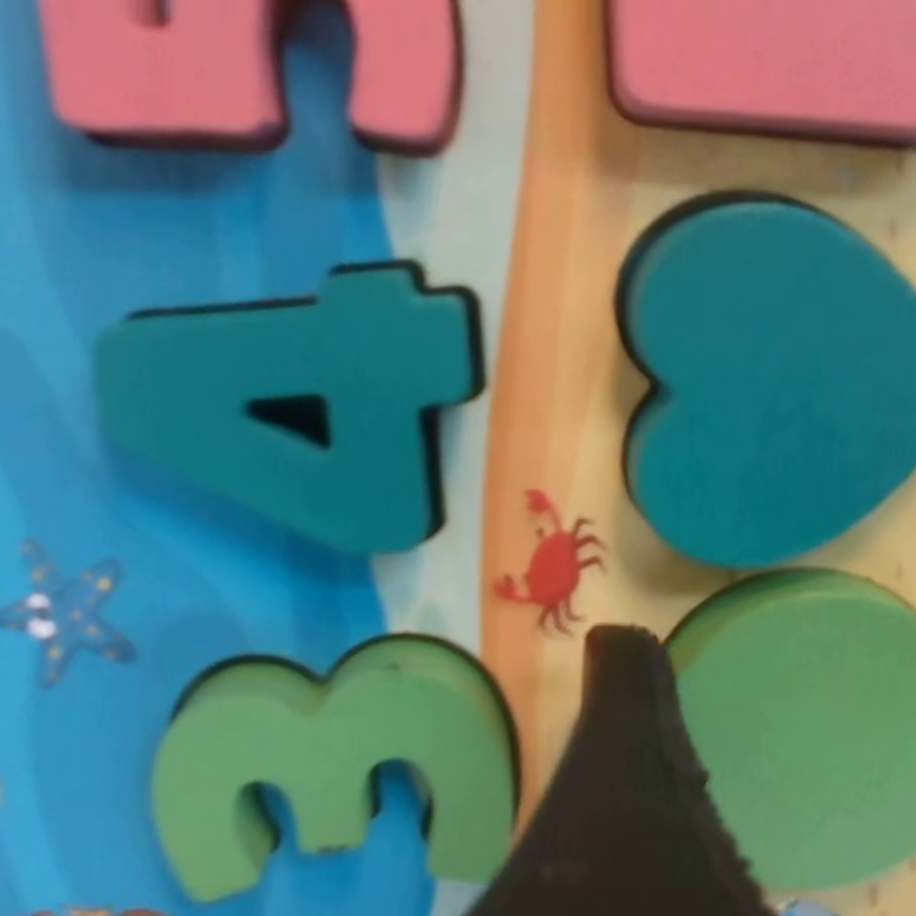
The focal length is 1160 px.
- the teal heart real width: 3.3 cm
- the teal heart located at (808, 376) / the pink block located at (876, 71) distance: 2.9 cm
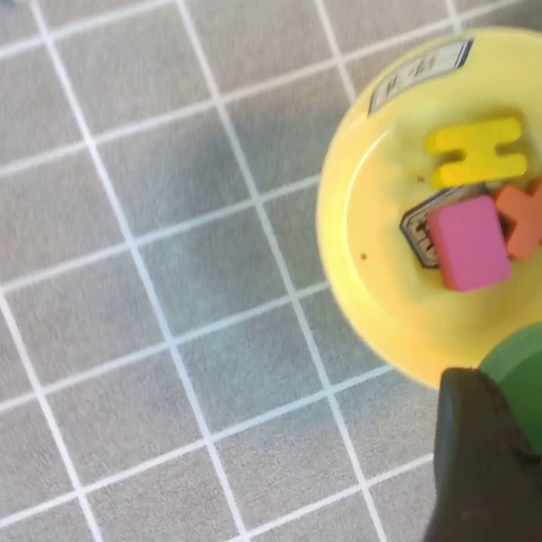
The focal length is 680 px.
- the pink block located at (465, 228) real width: 2.5 cm
- the orange cross located at (535, 219) / the pink block located at (465, 228) distance: 2.7 cm
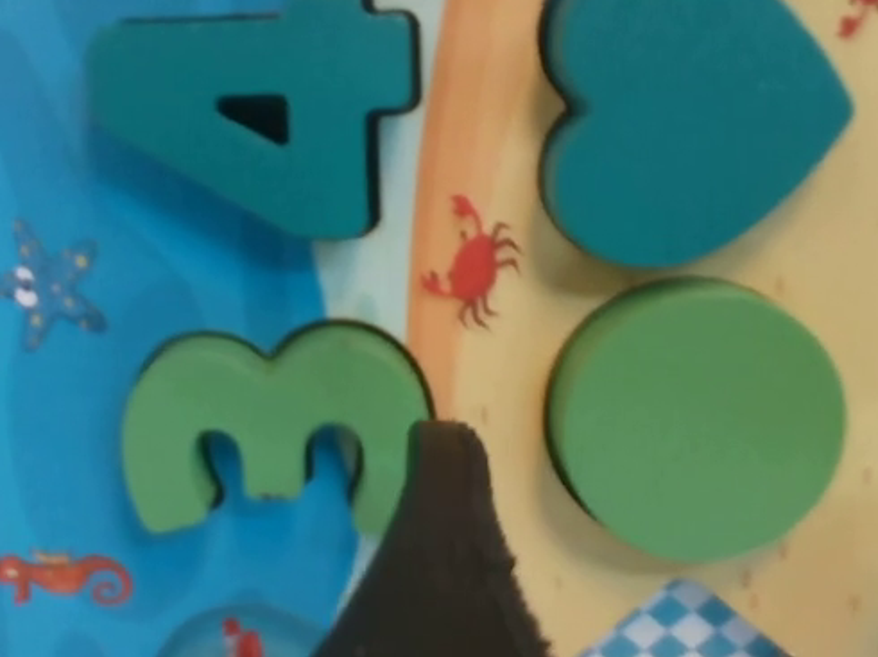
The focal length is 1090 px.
- the small green wooden disc located at (697, 410) real width: 3.4 cm
- the small green wooden disc located at (697, 410) / the teal heart located at (705, 97) distance: 3.7 cm
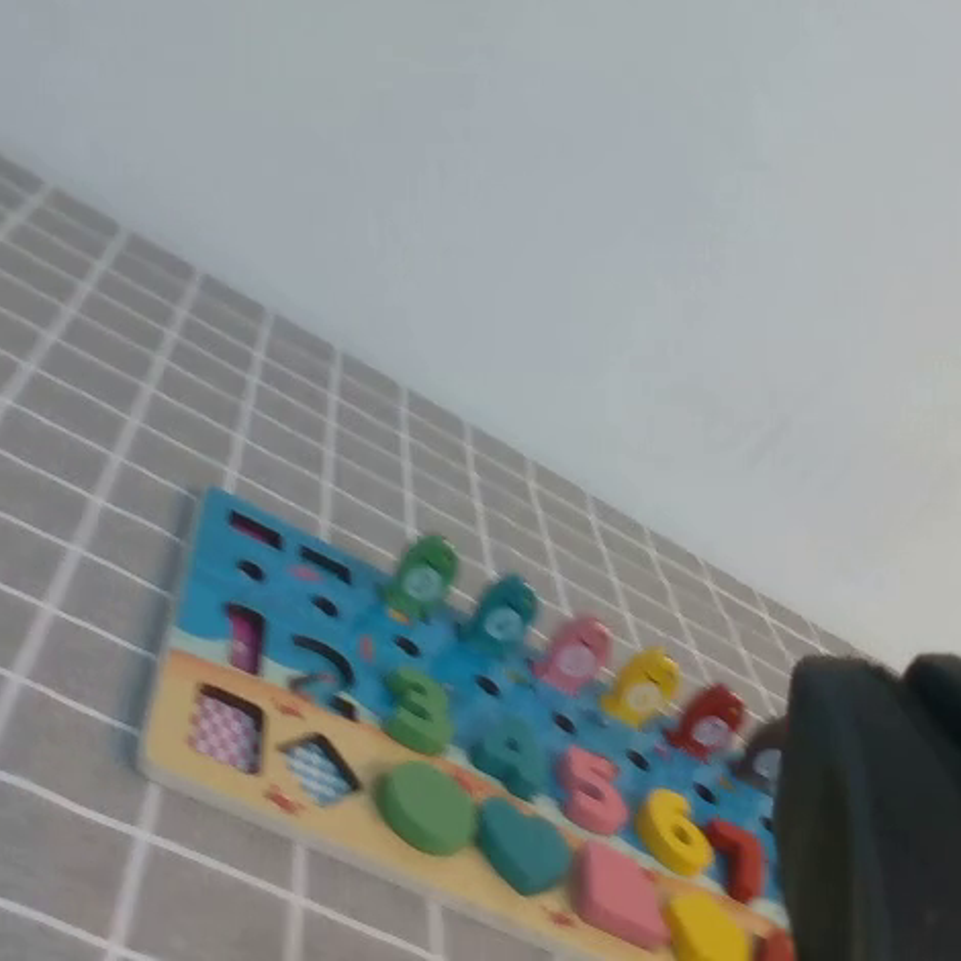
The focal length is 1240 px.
- the teal heart located at (522, 847) / the board located at (295, 649) distance: 10.5 cm
